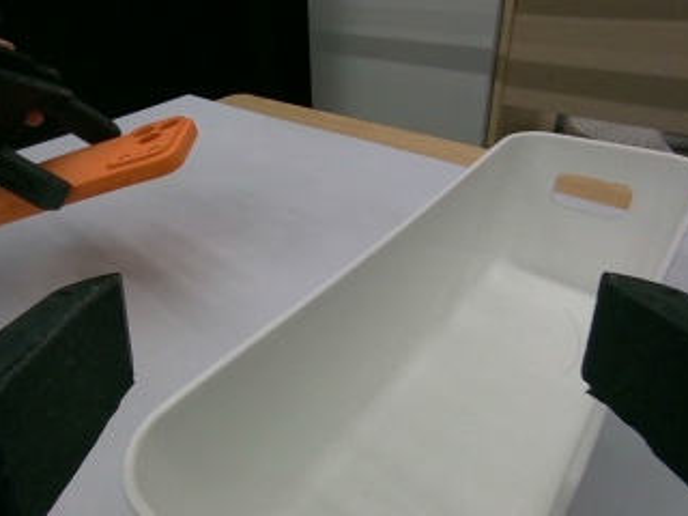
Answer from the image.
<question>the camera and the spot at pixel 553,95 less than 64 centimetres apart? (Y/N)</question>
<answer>N</answer>
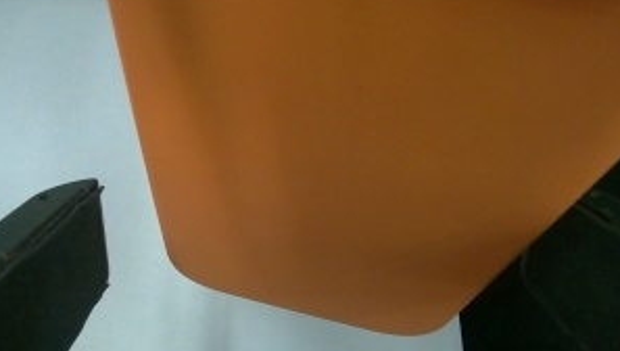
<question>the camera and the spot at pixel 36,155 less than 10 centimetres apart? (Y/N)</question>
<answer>N</answer>
